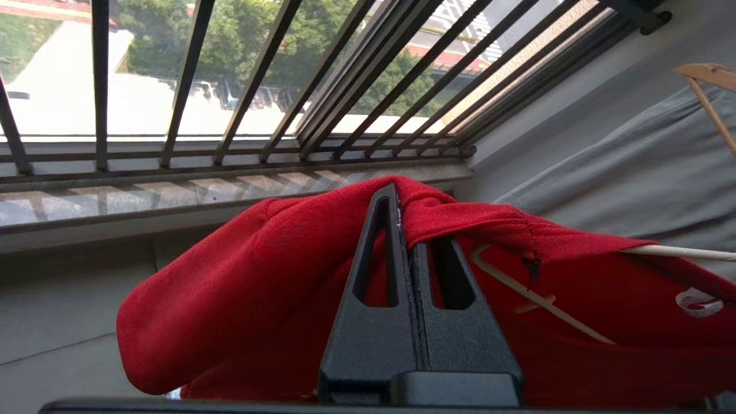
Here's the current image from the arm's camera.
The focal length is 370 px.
Input: For the log: distance between the spot at (157, 231) and the spot at (105, 62) in cm?
Output: 57cm
Input: The spot at (112, 142) to the spot at (19, 204), how far in cm?
Output: 22cm
Input: From where this photo was taken, how far away is the spot at (112, 142) in cm?
Output: 85cm
Input: What's the depth to the spot at (239, 52) in cm?
Output: 73cm
Input: What's the depth of the spot at (19, 204) in this frame in cm?
Output: 80cm
Input: In this image, is the spot at (317, 58) over 40cm away from the camera? Yes or no?
Output: yes
